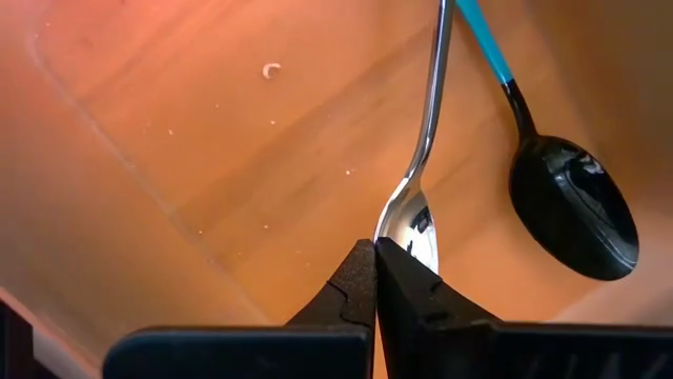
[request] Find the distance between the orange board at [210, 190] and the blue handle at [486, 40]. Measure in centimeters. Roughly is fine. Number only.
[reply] 13
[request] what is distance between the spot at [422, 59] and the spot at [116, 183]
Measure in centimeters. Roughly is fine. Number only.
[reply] 13
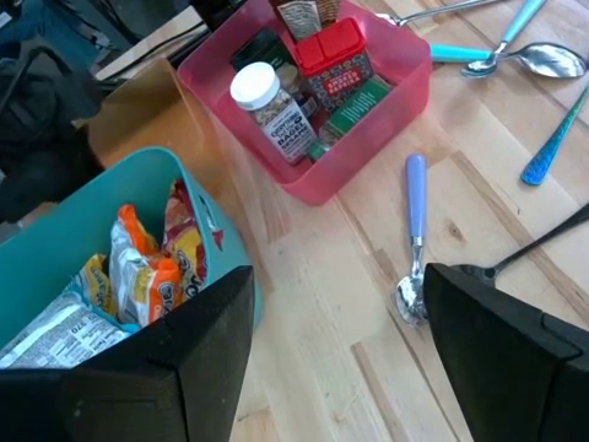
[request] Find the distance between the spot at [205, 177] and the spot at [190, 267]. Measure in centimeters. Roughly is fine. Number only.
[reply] 18
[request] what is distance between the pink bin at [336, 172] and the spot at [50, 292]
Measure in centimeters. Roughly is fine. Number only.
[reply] 33
